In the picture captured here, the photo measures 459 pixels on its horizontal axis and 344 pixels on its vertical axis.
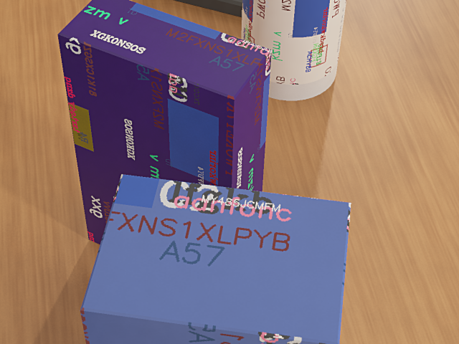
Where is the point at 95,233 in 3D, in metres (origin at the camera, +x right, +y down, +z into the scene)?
(-0.079, 0.037, 0.556)

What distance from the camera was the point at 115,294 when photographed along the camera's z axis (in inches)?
13.06

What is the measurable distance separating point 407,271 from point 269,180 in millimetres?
106

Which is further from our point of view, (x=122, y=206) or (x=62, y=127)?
(x=62, y=127)

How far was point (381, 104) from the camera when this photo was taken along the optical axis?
64.7cm

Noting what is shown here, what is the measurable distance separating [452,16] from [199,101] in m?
0.35

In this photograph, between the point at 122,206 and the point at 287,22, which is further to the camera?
the point at 287,22

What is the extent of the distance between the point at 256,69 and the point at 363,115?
0.22 metres

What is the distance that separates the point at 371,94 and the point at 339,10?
7.4 centimetres

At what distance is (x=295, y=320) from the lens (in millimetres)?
326

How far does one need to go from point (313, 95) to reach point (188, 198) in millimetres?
304

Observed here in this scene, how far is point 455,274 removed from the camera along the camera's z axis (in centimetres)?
55.3

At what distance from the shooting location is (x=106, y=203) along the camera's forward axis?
1.728 ft

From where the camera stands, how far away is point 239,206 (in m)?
0.36

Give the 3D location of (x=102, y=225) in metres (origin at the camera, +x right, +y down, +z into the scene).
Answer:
(-0.073, 0.031, 0.545)

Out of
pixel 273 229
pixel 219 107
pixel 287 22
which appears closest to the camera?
pixel 273 229

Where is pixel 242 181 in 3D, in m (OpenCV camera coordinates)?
(0.006, 0.005, 0.475)

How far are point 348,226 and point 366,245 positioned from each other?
0.707ft

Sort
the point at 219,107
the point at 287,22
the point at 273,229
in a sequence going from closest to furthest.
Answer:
1. the point at 273,229
2. the point at 219,107
3. the point at 287,22

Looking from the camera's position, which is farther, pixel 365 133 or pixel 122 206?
pixel 365 133

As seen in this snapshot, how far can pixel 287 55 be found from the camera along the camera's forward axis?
61.8cm

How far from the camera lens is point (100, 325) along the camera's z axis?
0.33 metres

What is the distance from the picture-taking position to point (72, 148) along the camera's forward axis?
61.5 cm
